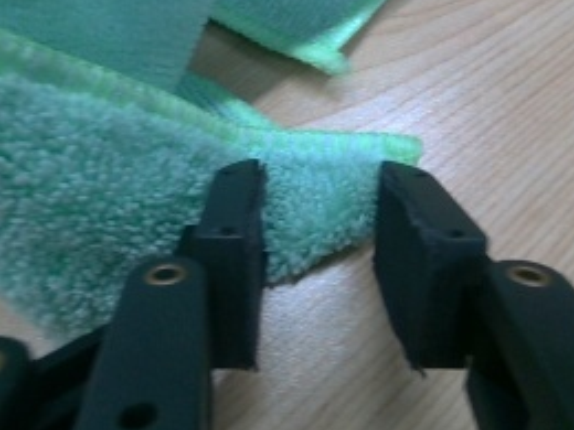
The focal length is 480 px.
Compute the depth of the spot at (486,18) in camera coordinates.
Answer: 145 mm.
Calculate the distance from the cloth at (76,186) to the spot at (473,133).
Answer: 100 mm.
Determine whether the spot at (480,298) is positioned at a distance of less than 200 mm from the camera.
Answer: Yes.
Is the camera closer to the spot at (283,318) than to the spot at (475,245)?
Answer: No.
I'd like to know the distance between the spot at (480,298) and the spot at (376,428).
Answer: 42 mm.
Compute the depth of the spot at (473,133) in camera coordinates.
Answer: 128 mm.
